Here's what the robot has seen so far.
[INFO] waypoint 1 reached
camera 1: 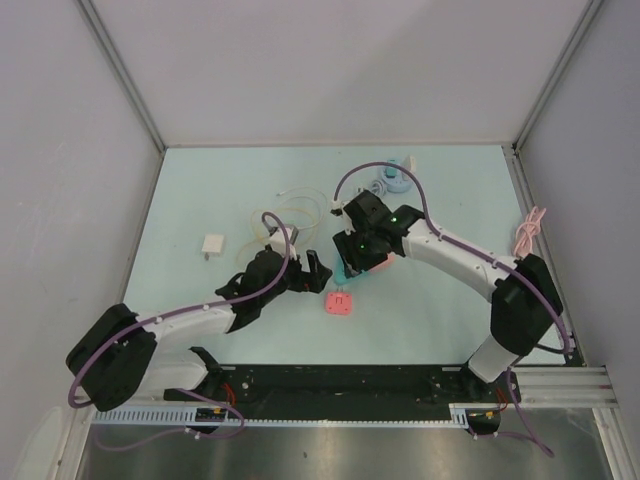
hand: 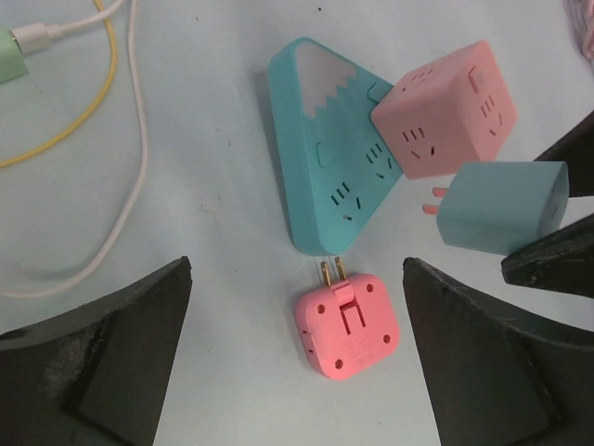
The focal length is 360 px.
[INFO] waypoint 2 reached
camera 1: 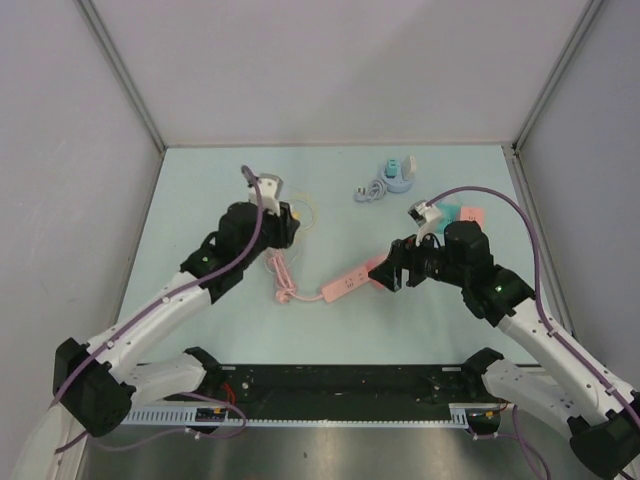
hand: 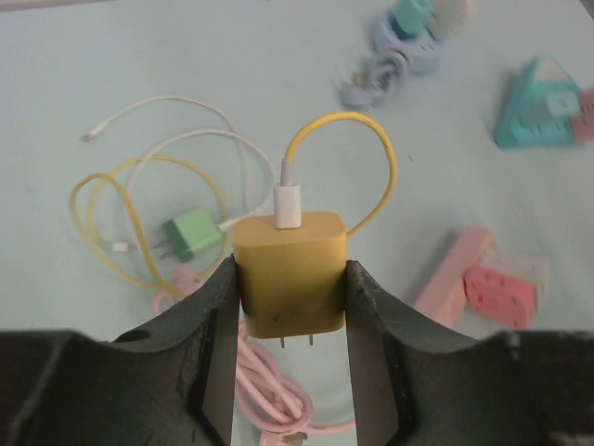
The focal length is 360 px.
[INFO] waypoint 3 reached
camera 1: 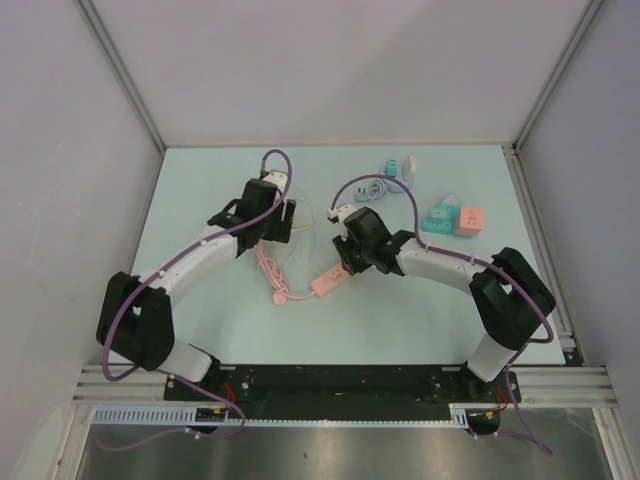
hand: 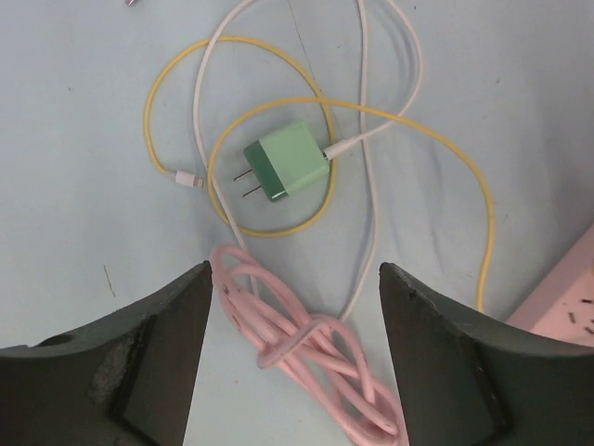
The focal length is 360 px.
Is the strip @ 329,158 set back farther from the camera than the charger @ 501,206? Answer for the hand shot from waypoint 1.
yes
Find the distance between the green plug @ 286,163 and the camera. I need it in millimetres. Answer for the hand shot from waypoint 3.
about 235 mm
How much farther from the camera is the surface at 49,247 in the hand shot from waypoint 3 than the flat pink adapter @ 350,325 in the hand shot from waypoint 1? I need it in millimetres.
43 mm
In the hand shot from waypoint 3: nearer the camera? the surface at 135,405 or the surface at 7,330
the surface at 135,405
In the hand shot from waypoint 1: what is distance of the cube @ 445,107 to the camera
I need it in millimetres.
about 203 mm
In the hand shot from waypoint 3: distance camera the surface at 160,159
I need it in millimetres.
about 266 mm
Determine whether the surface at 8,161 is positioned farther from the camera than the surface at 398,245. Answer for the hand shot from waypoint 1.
no
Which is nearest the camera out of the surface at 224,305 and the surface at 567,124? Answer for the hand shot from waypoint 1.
the surface at 224,305
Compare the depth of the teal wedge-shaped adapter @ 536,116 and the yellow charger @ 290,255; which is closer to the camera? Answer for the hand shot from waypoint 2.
the yellow charger
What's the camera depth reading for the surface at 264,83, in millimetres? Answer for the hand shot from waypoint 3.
about 257 mm
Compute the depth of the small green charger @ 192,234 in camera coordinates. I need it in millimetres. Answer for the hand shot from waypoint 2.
about 345 mm
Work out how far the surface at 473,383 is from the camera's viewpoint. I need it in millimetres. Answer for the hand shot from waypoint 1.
about 89 mm
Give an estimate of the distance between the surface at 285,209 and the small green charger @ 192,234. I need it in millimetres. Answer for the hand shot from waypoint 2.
about 230 mm
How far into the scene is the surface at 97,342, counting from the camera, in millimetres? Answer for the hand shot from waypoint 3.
about 71 mm
